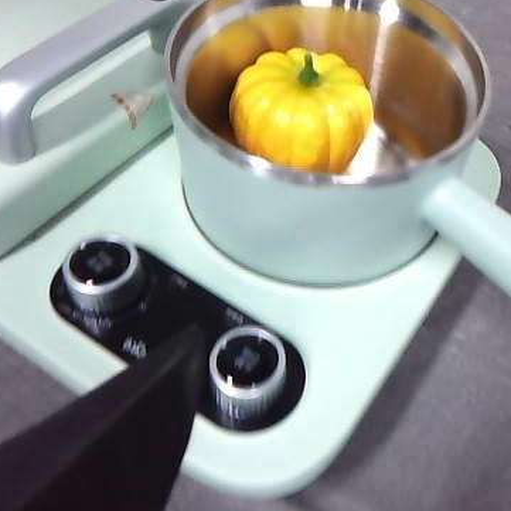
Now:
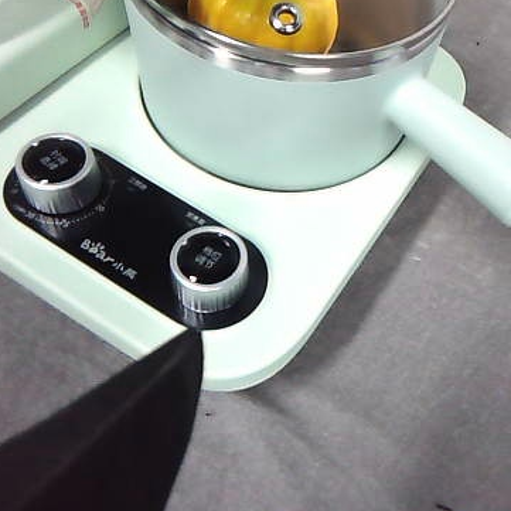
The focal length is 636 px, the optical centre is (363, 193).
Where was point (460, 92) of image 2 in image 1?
[495, 186]
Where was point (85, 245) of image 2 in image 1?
[127, 345]
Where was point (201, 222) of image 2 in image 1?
[240, 321]
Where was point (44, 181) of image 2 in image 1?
[90, 282]
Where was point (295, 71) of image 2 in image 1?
[329, 180]
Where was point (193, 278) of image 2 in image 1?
[230, 378]
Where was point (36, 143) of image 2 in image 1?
[83, 246]
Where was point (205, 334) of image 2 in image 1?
[242, 437]
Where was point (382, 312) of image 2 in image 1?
[419, 408]
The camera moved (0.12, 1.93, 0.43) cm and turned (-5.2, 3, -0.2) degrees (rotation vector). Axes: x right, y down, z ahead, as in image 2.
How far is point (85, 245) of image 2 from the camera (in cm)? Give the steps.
In image 1: (127, 345)
Lens distortion: small
With the camera's turn undone = (127, 345) rotated by (5.2, -3, 0.2) degrees = (92, 287)
Shift in y = 287 - 245 = 42 px
Pixels from centre = 287 - 193 = 94 px
Depth = (focal length · move down - pixels from centre · move ahead) / shift = (636 · 1.93 - 94 · 0.43) / 42 = (1227.48 - 40.42) / 42 = 1187.06 / 42 = 28.3 cm
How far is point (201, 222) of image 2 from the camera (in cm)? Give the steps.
In image 1: (240, 321)
Lens distortion: small
With the camera's turn undone = (240, 321) rotated by (5.2, -3, 0.2) degrees = (207, 262)
Shift in y = 262 - 222 = 40 px
Pixels from centre = 262 - 193 = 69 px
Depth = (focal length · move down - pixels from centre · move ahead) / shift = (636 · 1.93 - 69 · 0.43) / 40 = (1227.48 - 29.67) / 40 = 1197.81 / 40 = 29.9 cm
